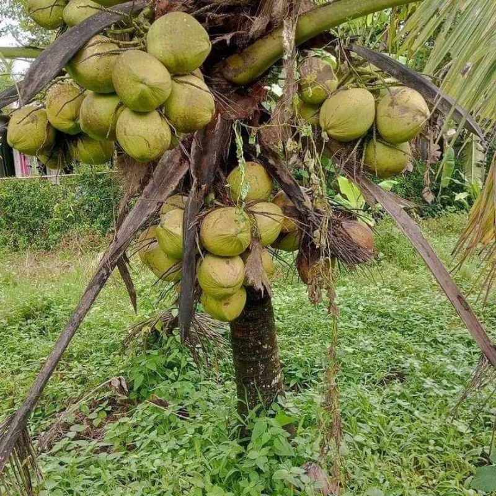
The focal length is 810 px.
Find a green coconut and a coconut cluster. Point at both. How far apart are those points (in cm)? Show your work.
Green coconut: at (178, 42), depth ~ 267.3 cm
Coconut cluster: at (363, 115), depth ~ 302.8 cm
Gap in the image plane ~ 68.2 cm
Depth gap = 302.8 - 267.3 = 35.5 cm
Total distance = sqrt(gap in the image plane**2 + depth gap**2) = sqrt(68.2**2 + 35.5**2) = 76.9 cm
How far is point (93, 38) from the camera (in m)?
2.703
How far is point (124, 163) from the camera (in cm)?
341.0
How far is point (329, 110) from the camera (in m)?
3.075
